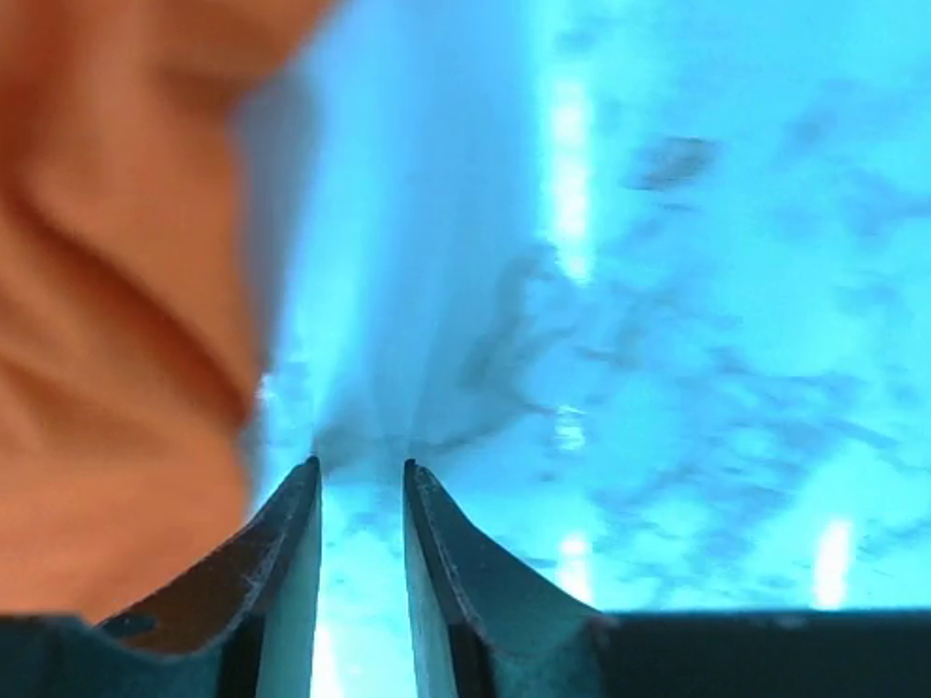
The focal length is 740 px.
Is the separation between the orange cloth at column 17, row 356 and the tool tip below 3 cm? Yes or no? No.
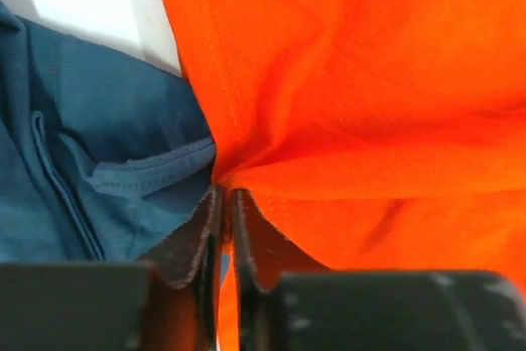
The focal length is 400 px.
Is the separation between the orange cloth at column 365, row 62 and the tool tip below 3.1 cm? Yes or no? No.
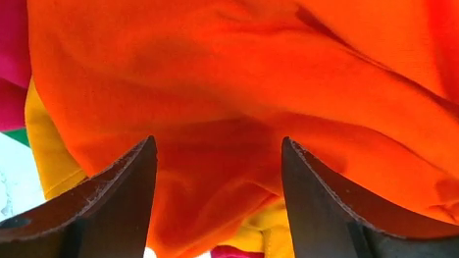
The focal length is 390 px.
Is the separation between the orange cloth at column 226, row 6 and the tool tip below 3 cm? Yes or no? No.
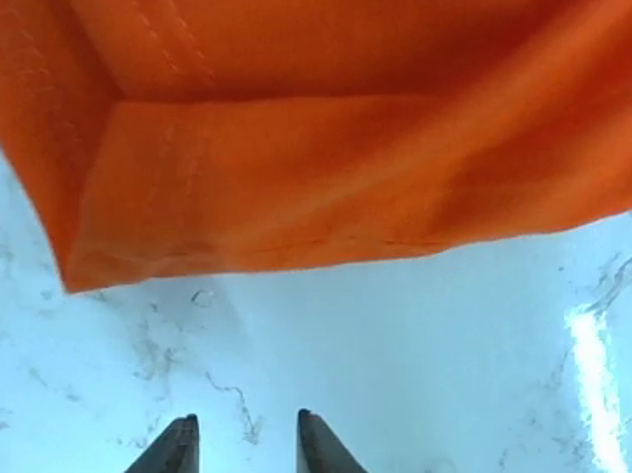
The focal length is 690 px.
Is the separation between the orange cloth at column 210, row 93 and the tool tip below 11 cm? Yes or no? Yes.
